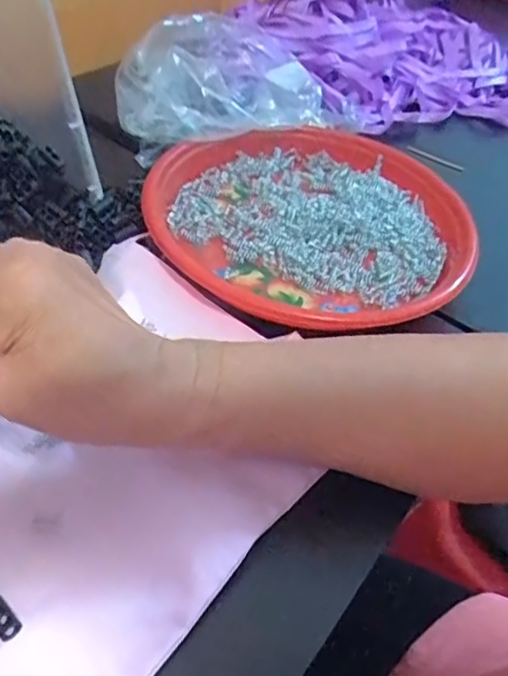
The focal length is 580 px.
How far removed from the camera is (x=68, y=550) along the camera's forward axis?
272mm

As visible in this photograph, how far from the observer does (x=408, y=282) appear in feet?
1.347

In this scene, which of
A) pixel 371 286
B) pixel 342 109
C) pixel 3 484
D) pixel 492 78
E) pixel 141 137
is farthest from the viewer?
pixel 492 78

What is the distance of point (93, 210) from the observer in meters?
0.409

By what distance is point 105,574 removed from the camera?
0.266 meters

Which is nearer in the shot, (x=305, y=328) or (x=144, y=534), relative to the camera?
(x=144, y=534)

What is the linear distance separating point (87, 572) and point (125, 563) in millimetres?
17

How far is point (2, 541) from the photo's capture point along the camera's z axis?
0.275 m

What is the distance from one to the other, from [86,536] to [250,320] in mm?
159

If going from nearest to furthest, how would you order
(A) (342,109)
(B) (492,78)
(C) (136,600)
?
1. (C) (136,600)
2. (A) (342,109)
3. (B) (492,78)

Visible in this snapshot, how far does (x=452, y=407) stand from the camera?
0.289 metres

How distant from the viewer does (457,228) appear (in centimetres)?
44.0

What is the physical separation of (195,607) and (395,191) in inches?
13.73

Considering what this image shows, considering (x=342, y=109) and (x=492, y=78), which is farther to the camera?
(x=492, y=78)

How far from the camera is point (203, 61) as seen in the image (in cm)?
52.8

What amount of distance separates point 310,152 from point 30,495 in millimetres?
373

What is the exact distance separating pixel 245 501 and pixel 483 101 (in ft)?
1.705

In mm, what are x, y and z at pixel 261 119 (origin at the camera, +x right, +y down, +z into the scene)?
(7, -192, 517)

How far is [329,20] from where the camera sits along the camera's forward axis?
57.8cm

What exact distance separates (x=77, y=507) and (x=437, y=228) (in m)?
0.328

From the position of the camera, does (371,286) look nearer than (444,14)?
Yes

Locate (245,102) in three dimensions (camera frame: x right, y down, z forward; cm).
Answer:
(-0.8, -22.3, 55.7)

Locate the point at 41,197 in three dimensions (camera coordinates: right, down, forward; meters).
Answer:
(-0.145, -0.096, 0.400)
